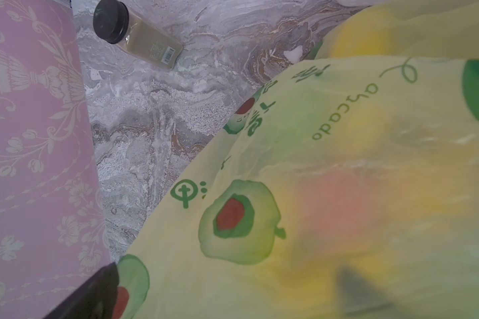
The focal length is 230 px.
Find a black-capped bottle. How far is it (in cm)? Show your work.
Position in the image: (137, 37)
Edges: (126, 52), (143, 20)
Size in the image = √((143 - 126)² + (52 - 20)²) = 36 px
Actual size ≈ 3.9 cm
Depth = focal length · actual size / size in the image = 230 · 3.9 / 36 = 24.9 cm
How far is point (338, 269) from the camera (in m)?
0.087
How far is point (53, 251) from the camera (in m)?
0.392
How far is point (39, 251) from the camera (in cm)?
37.4
